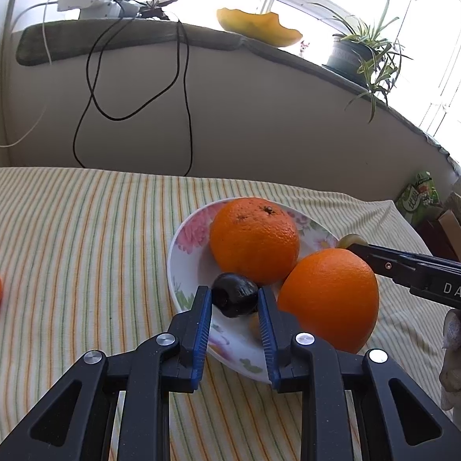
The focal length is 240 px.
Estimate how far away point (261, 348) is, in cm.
15.4
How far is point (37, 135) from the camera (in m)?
0.332
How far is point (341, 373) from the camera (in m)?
0.062
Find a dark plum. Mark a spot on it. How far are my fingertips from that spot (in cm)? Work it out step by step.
Where the fingertips would meet: at (234, 294), depth ≈ 13.1 cm
Dark plum: at (234, 294), depth ≈ 11.1 cm
Forward = object depth − fingertip depth = 11.1 − 13.1 = -2.0 cm
Right of the fingertips ≈ 0.0 cm
Down from the fingertips ≈ -0.5 cm
Total distance = √(forward² + right² + down²) = √((-2.0)² + 0.0² + (-0.5)²) = 2.1 cm
